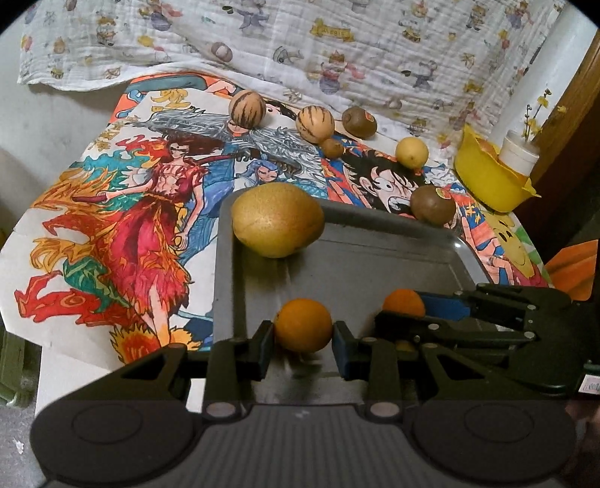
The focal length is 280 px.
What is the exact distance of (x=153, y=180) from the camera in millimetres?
212

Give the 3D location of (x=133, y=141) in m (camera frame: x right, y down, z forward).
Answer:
(-0.162, -0.103, 0.225)

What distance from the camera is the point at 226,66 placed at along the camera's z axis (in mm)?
360

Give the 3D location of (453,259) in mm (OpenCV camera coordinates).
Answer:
(189, 16, 305)

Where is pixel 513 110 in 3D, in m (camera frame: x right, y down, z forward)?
(0.488, -0.319, 0.447)

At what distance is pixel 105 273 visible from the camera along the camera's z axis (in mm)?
145

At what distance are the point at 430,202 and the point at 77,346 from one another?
35.2 cm

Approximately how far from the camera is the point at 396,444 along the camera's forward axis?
0.145 feet

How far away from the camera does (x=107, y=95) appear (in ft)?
1.199

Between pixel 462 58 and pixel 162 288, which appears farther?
pixel 462 58

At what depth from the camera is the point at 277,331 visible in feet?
0.482

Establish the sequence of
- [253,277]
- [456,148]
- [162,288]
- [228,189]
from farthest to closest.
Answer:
[456,148], [228,189], [253,277], [162,288]

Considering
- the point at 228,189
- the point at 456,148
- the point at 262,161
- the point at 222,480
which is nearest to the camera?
the point at 222,480

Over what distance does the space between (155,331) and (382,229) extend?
23.4cm

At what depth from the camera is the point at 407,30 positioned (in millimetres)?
334

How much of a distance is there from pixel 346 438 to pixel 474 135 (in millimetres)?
660

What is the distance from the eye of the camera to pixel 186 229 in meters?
0.202

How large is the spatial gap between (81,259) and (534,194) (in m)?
0.650

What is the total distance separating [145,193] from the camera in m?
0.200

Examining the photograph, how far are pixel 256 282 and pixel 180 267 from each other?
5.6 cm

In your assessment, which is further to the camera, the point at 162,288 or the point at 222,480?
the point at 162,288

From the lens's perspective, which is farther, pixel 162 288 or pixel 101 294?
pixel 162 288

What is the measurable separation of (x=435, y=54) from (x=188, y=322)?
0.536m
